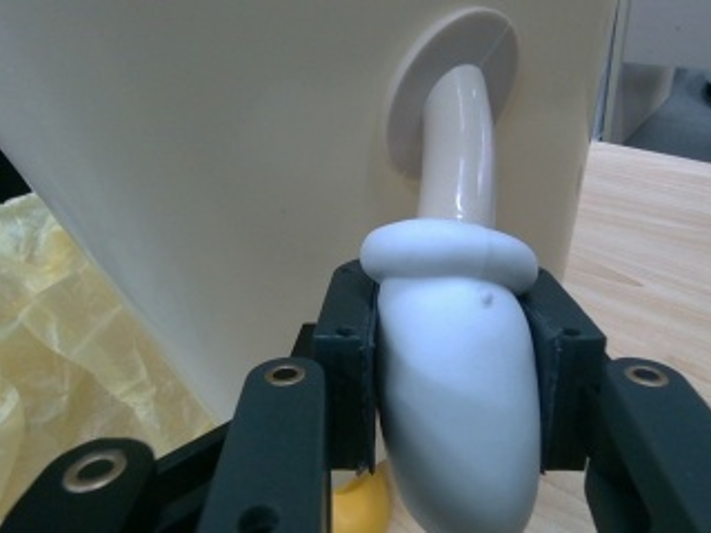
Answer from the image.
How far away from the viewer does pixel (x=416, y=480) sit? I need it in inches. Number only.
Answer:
3.0
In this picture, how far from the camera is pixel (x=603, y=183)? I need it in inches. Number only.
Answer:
16.1
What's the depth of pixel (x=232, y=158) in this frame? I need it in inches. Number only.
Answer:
4.7
